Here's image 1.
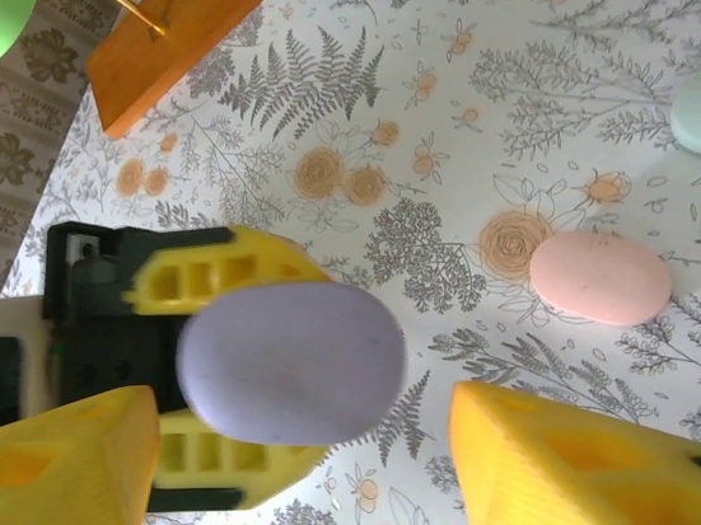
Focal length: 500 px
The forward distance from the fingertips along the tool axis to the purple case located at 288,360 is 0.028m.
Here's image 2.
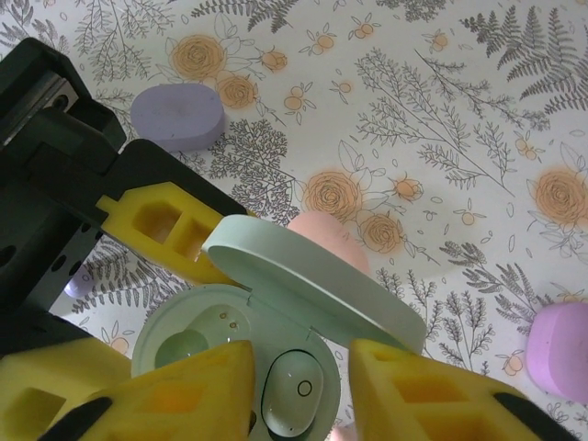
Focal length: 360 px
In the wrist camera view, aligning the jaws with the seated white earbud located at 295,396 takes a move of 0.002m to the left and 0.011m down.
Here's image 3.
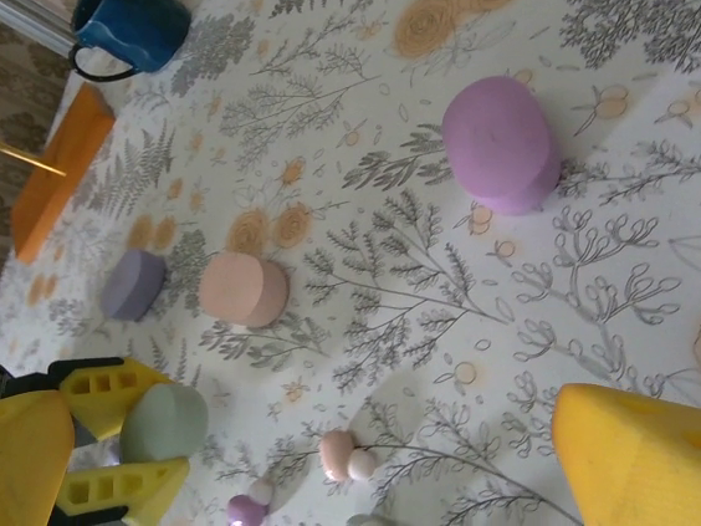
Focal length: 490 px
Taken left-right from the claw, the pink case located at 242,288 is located 0.036m to the left.
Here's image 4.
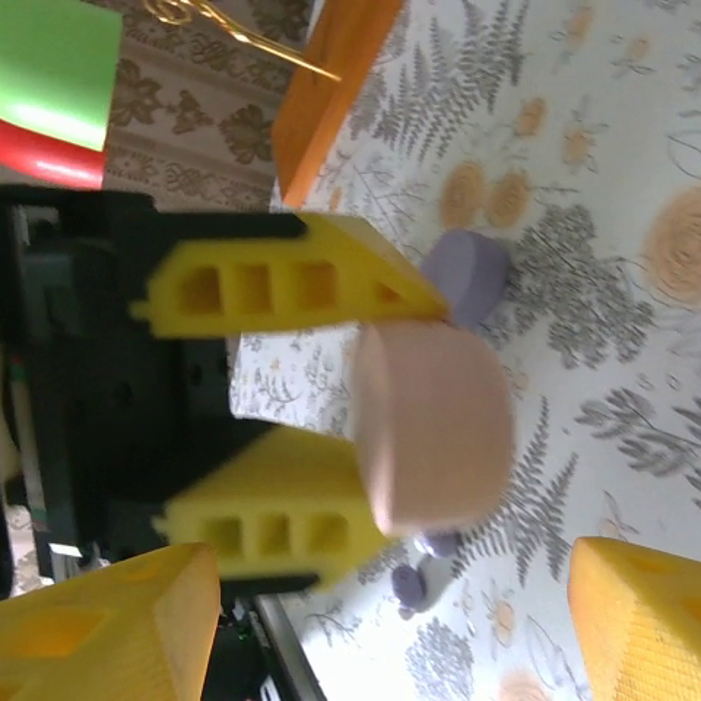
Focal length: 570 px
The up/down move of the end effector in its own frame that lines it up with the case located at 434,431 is 0.012m up.
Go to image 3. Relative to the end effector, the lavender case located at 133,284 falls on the left.
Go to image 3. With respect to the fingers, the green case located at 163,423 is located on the left.
